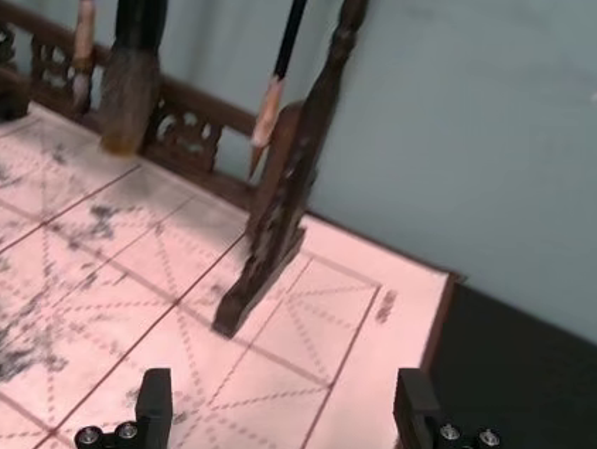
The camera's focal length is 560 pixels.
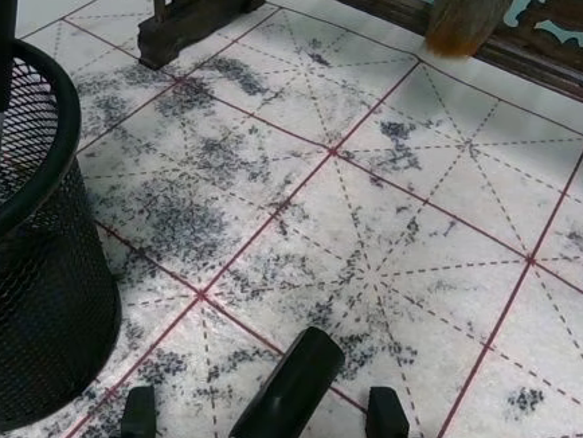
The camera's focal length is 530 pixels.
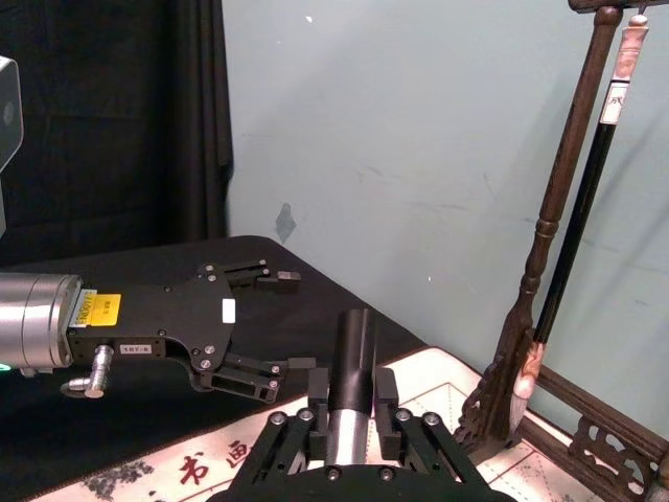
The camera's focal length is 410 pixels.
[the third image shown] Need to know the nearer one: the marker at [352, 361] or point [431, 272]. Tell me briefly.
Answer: Looks like the marker at [352, 361].
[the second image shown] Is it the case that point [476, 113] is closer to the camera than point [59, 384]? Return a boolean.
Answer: false
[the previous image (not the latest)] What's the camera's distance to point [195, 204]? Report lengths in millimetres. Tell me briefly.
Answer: Approximately 237 mm.
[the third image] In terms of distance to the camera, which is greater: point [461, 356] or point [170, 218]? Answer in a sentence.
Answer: Point [170, 218] is farther.
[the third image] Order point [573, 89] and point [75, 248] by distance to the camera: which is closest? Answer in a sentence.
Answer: It's point [573, 89].
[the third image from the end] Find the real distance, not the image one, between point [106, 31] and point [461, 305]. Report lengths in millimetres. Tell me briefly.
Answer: Somewhere around 346 mm.
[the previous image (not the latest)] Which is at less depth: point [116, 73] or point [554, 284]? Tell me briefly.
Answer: Should be point [554, 284].
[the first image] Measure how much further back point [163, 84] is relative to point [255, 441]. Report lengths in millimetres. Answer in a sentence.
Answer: Depth difference is 44 mm.
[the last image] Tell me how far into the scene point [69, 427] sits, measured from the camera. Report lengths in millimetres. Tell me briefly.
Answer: Close to 333 mm.
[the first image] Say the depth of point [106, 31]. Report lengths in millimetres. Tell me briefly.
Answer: Somewhere near 442 mm.
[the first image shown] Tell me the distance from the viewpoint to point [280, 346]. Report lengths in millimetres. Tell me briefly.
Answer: Roughly 318 mm from the viewpoint.
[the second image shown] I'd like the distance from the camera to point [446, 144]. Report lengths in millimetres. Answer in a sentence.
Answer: I'd estimate 278 mm.
